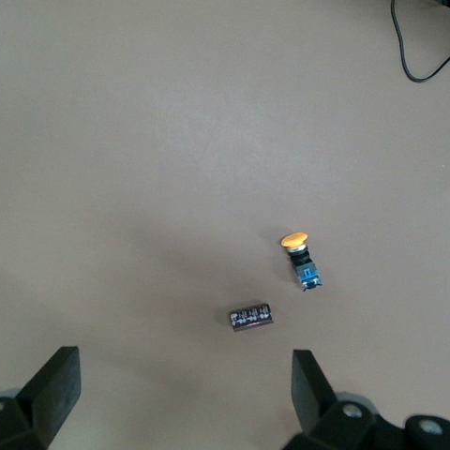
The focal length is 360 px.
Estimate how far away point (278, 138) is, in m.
0.536
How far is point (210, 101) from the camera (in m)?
0.534
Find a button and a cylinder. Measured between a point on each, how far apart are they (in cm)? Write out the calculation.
Button: at (297, 251), depth ≈ 52.2 cm
Cylinder: at (252, 316), depth ≈ 54.3 cm
Difference across the image ≈ 11.6 cm
Depth difference = 54.3 - 52.2 = 2.1 cm
Total distance = sqrt(difference across the image^2 + depth difference^2) = sqrt(11.6^2 + 2.1^2) = 11.8 cm
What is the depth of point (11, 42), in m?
0.537
